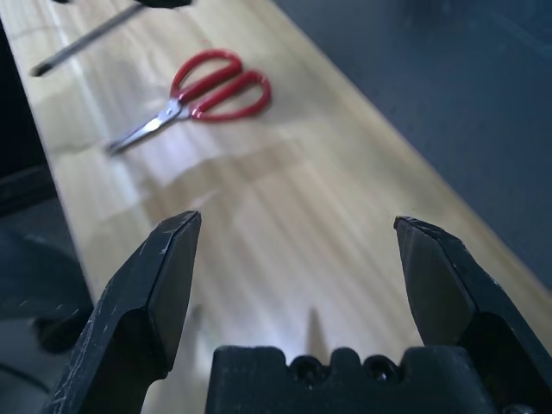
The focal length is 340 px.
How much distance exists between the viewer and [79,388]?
0.06m

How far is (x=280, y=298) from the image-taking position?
0.24m

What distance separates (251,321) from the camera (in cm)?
23.0

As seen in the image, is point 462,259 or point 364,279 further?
point 364,279

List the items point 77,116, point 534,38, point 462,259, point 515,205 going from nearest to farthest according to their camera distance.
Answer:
point 462,259
point 534,38
point 515,205
point 77,116

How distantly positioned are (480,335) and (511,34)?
208 mm

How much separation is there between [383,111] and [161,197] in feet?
0.72

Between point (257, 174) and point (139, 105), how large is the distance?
13.6 centimetres

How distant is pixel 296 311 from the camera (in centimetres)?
23.5

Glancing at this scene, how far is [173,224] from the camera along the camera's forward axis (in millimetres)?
110

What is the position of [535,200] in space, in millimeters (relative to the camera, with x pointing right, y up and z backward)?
(181, 2, -235)

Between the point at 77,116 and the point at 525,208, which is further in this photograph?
the point at 77,116

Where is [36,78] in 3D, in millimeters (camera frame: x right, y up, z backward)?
(-228, 122, -330)

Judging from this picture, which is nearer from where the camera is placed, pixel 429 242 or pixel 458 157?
pixel 429 242

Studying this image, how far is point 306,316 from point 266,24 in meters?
0.33

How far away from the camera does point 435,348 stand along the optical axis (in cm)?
6.4

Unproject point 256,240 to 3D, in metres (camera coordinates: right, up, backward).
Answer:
(-0.012, -0.027, -0.261)

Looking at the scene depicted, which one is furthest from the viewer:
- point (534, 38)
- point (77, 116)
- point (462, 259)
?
point (77, 116)

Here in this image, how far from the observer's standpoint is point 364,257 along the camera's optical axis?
0.26 m

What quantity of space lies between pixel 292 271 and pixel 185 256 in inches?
5.89

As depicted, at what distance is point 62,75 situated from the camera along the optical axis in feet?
1.10

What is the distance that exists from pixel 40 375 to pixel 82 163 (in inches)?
25.32

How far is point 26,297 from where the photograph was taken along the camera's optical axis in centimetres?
35.1
